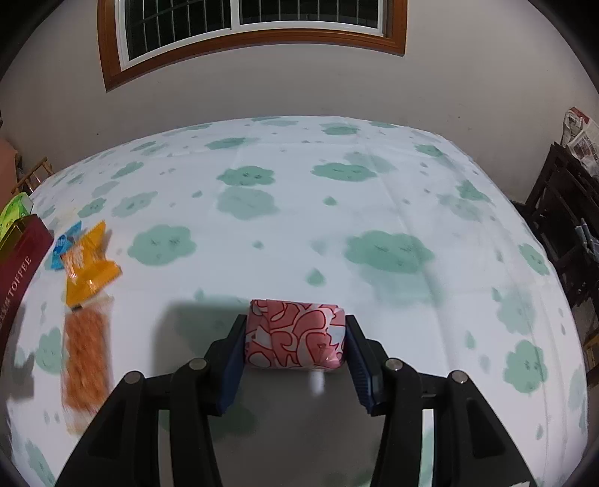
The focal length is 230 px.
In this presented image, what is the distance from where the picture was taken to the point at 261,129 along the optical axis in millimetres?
345

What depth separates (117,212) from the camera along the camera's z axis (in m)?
0.21

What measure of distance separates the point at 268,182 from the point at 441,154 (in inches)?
11.89

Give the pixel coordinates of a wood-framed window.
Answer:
(246, 33)

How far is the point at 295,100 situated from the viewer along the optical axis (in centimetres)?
88.0

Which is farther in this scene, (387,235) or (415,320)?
(387,235)

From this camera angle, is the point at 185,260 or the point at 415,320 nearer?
the point at 415,320

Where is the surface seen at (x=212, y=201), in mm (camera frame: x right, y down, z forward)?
(-80, -56, 209)

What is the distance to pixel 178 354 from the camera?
0.377ft

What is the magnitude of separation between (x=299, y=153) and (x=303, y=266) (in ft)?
0.59

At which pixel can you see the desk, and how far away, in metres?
[374, 195], 0.211 metres

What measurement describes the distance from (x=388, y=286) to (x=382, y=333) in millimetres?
35

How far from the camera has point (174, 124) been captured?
92.7 cm

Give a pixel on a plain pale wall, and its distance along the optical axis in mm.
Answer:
(299,86), 830 mm

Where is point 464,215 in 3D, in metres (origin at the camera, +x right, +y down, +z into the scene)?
(0.184, -0.047, 0.196)

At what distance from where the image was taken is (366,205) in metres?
0.20

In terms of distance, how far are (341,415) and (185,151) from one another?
0.38m

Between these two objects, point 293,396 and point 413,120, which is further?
point 413,120

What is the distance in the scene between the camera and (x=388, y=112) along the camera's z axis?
889 mm

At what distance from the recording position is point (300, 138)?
31.1cm
